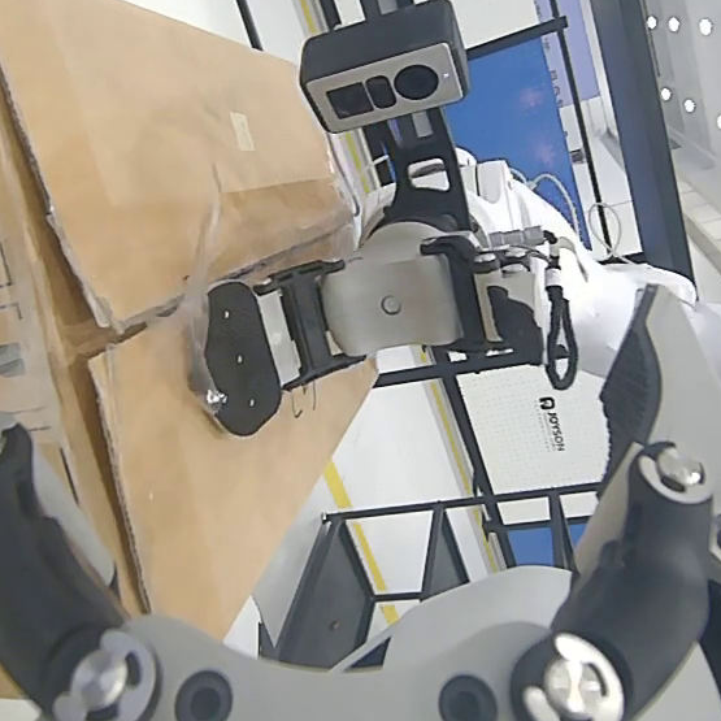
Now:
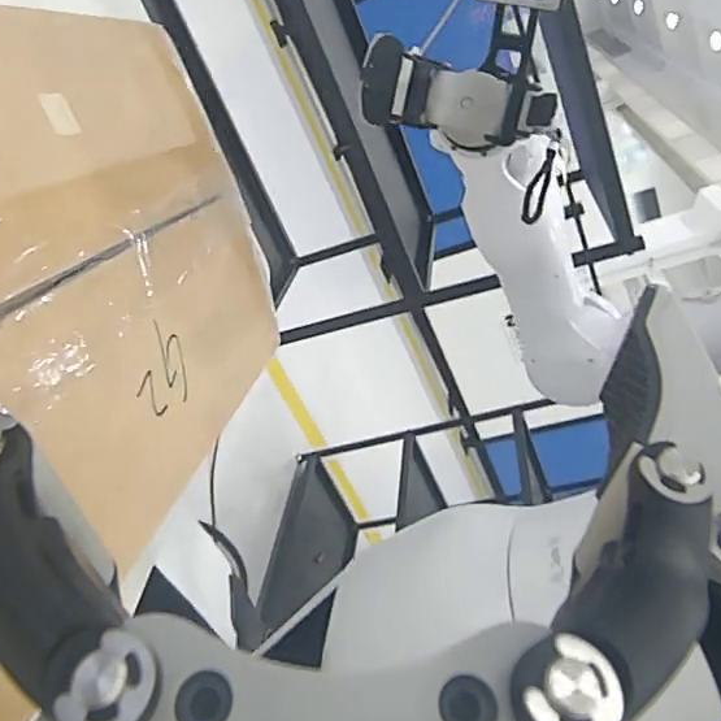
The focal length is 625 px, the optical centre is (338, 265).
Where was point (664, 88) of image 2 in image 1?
[712, 188]
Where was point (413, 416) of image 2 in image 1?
[439, 490]
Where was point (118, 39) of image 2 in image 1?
[286, 76]
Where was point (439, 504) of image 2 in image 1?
[462, 579]
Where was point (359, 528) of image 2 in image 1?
[376, 599]
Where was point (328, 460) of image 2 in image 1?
[352, 524]
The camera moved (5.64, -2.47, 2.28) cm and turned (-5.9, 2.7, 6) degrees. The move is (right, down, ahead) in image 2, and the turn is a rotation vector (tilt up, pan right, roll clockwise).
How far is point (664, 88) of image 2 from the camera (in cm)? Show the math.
Same point in image 1: (712, 188)
Lens distortion: too large to triangulate
Estimated depth: about 564.8 cm
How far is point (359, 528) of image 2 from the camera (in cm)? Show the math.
Same point in image 1: (376, 599)
Lens distortion: small
With the camera's turn undone = (376, 599) rotated by (5.9, -2.7, -6) degrees = (375, 516)
Shift in x = 375 - 359 = 16 px
Pixels from centre = 375 - 338 = 37 px
Depth = (focal length * move right - pixels from centre * move ahead) / shift = (625 * 5.64 - 37 * 2.28) / 16 = (3525 - 84.36) / 16 = 3440.64 / 16 = 215.0 cm
